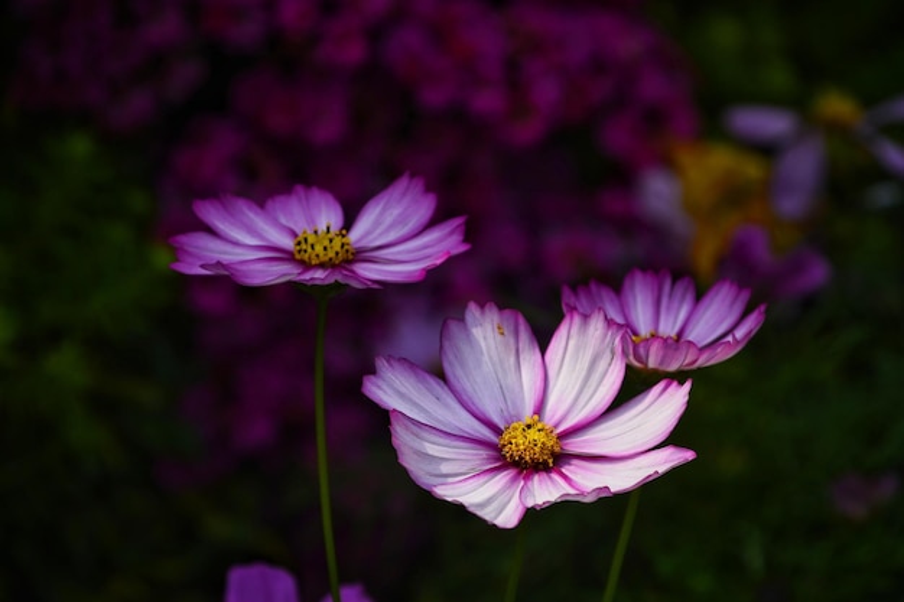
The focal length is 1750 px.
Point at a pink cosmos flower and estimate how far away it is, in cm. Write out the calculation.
Location: (527, 416)
Edges: (363, 390), (672, 425)
Span in pixels = sqrt((672 - 363)^2 + (425 - 390)^2) = 311 px
True span: about 7.0 cm
Depth = focal length * true span / span in pixels = 1750 * 7.0 / 311 = 39.4 cm
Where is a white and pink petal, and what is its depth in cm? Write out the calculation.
Location: (620, 469)
Edges: (568, 478), (695, 456)
Span in pixels = sqrt((695 - 568)^2 + (478 - 456)^2) = 129 px
True span: about 2.8 cm
Depth = focal length * true span / span in pixels = 1750 * 2.8 / 129 = 38.0 cm
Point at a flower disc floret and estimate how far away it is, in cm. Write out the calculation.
Location: (324, 247)
Edges: (295, 247), (354, 249)
Span in pixels = sqrt((354 - 295)^2 + (249 - 247)^2) = 59 px
True span: about 1.5 cm
Depth = focal length * true span / span in pixels = 1750 * 1.5 / 59 = 44.5 cm
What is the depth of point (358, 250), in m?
0.45
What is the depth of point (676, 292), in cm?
43.4
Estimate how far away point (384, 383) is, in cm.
38.8
